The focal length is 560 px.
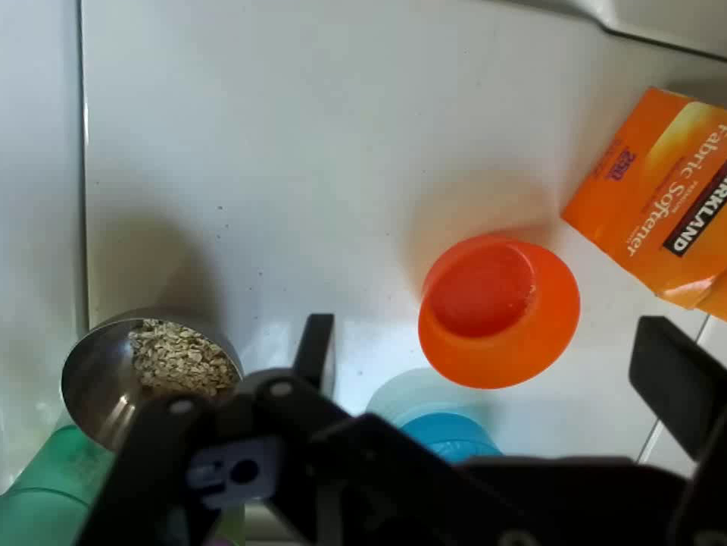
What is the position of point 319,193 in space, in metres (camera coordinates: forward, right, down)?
(0.397, -0.031, -0.056)

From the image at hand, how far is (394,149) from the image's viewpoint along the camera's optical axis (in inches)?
15.28

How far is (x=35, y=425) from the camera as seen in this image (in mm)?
460

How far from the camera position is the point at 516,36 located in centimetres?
36.4

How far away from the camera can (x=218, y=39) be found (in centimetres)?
35.1

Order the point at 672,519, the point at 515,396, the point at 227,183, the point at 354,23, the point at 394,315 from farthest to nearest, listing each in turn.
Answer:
the point at 515,396
the point at 394,315
the point at 227,183
the point at 354,23
the point at 672,519

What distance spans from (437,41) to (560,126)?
0.11m

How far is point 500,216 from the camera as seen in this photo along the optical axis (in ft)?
1.36

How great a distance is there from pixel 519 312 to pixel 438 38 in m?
0.22

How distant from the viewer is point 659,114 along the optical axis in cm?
35.9

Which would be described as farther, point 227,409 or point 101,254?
point 101,254

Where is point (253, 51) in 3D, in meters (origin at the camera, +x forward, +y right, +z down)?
(0.355, -0.070, -0.141)

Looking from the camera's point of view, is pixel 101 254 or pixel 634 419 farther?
pixel 634 419

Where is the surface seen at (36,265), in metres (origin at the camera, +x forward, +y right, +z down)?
(0.404, -0.234, -0.005)

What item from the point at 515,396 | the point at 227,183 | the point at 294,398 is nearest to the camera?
the point at 294,398

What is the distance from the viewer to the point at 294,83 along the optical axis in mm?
365

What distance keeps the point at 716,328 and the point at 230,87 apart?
44.4cm

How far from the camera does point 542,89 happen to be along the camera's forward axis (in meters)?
0.38

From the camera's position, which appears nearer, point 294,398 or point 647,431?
point 294,398

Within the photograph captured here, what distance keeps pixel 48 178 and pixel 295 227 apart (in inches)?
6.58

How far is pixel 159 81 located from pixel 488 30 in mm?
214

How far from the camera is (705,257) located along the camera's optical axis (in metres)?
0.30

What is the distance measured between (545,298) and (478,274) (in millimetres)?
55
